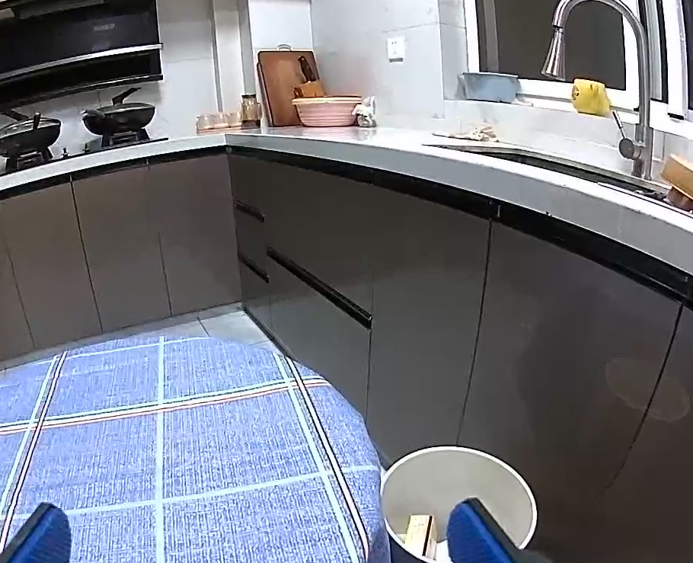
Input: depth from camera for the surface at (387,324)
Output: ~41.3in.
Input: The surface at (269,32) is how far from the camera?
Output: ~80.5in.
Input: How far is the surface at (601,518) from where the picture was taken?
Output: ~22.1in.
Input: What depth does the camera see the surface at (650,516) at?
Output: ~19.0in.
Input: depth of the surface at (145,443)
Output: ~17.2in.
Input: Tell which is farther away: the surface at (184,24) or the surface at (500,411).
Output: The surface at (184,24).
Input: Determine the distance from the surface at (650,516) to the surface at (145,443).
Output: ~25.8in.
